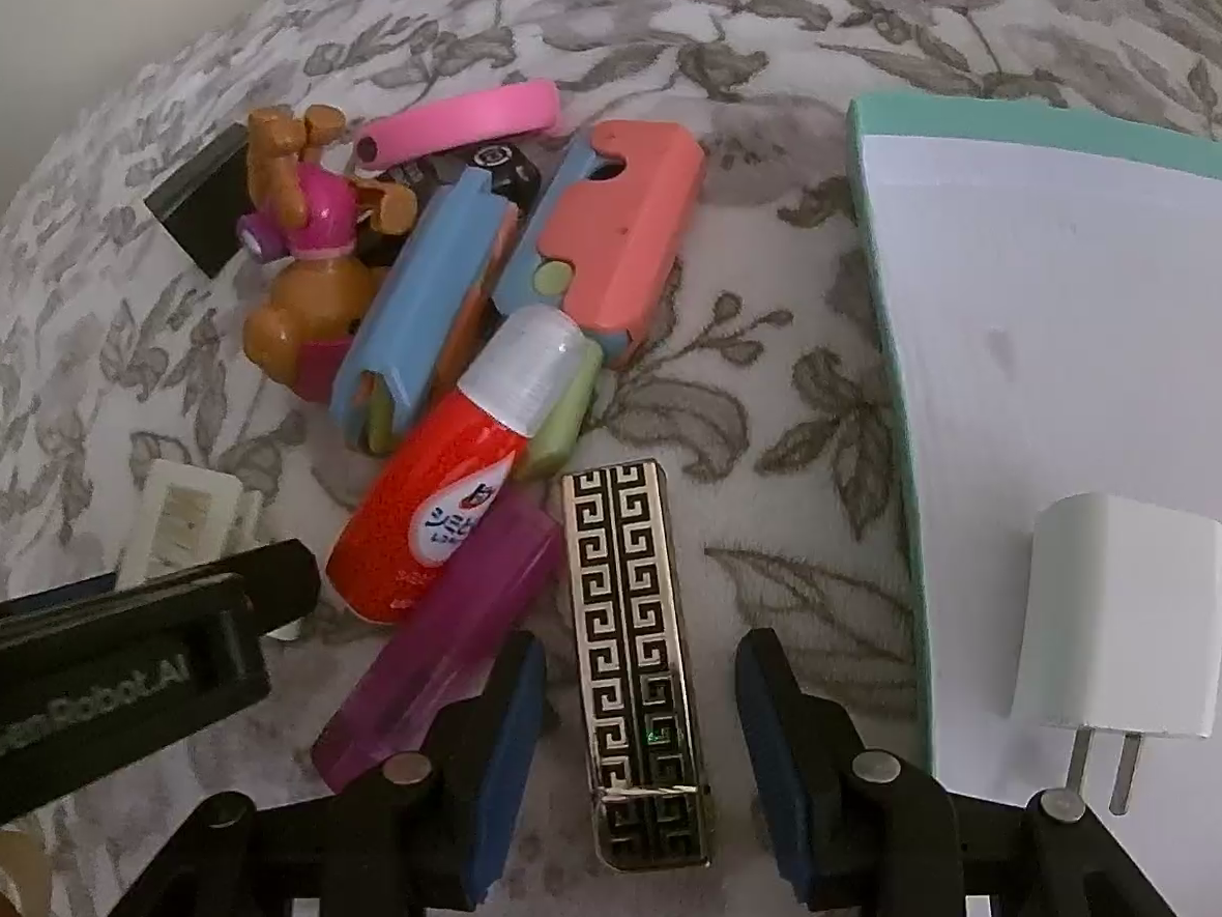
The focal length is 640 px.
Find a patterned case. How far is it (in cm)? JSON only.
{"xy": [622, 584], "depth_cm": 11.9}
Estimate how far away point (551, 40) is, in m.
0.217
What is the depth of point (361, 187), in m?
0.132
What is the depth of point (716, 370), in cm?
14.8
